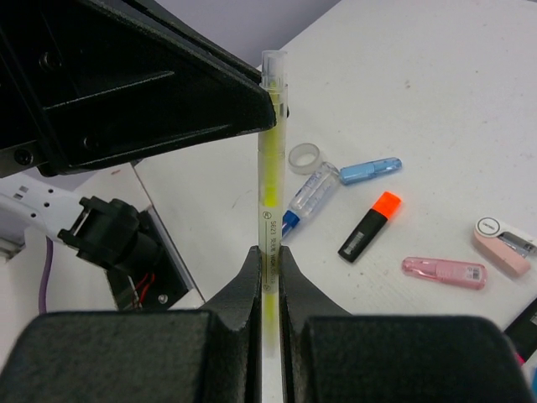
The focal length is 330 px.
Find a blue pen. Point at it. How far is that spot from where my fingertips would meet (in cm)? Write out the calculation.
Where the fingertips would meet: at (271, 246), depth: about 14.9 cm
Blue pen: at (366, 171), depth: about 46.3 cm
Forward = object depth - fingertip depth = 46.3 - 14.9 = 31.4 cm
Right of the fingertips: about 12.9 cm
Down from the fingertips: about -6.7 cm
Distance = sqrt(forward^2 + right^2 + down^2) = sqrt(31.4^2 + 12.9^2 + (-6.7)^2) = 34.6 cm
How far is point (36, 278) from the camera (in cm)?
61.0
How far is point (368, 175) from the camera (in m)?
0.463
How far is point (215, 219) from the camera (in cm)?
53.5
